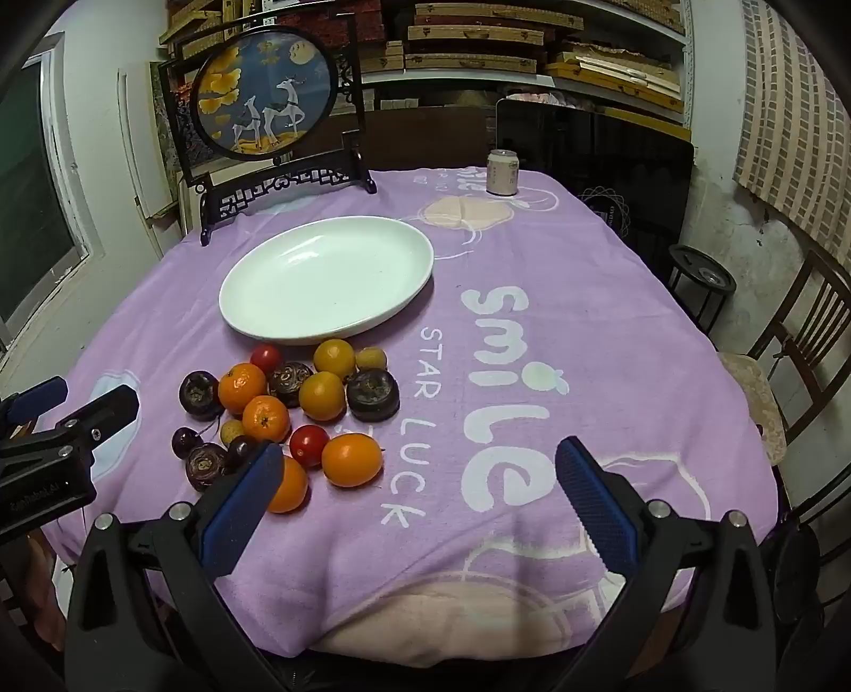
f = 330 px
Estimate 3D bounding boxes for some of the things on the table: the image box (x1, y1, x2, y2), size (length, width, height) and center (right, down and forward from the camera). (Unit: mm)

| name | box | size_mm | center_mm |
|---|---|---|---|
| yellow round fruit | [321, 433, 383, 488] | [39, 29, 31] | [-46, 78, 201] |
| yellow round fruit | [298, 372, 346, 422] | [33, 29, 32] | [-76, 43, 238] |
| dark brown water chestnut | [346, 369, 400, 422] | [38, 35, 21] | [-40, 40, 246] |

